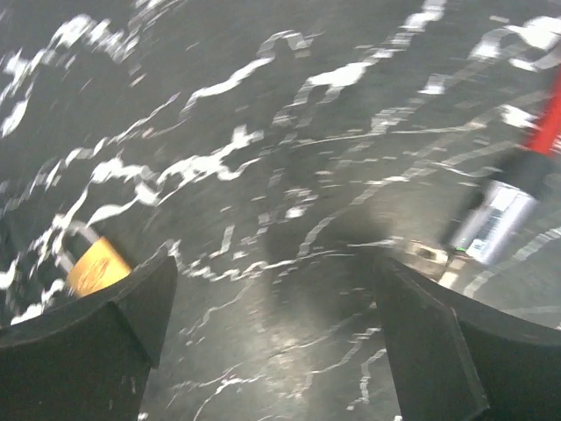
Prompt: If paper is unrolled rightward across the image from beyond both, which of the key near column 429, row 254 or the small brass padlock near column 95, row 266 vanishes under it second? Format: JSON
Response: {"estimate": "the key"}

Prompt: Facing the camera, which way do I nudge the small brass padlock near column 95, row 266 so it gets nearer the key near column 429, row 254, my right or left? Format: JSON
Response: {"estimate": "left"}

